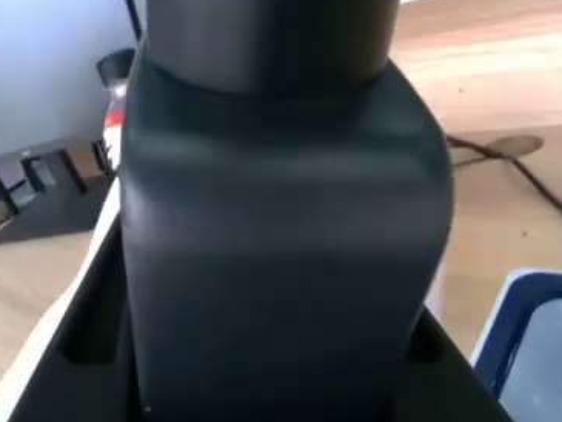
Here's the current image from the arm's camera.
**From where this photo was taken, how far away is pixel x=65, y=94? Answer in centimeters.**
70.6 centimeters.

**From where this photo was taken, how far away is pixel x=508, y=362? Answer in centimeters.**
21.5 centimeters.

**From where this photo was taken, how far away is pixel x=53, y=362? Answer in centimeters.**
7.5 centimeters.

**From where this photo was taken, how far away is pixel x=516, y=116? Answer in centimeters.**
53.0 centimeters.

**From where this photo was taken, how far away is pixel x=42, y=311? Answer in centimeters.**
52.3 centimeters.

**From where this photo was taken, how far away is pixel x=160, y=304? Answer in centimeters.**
5.8 centimeters.

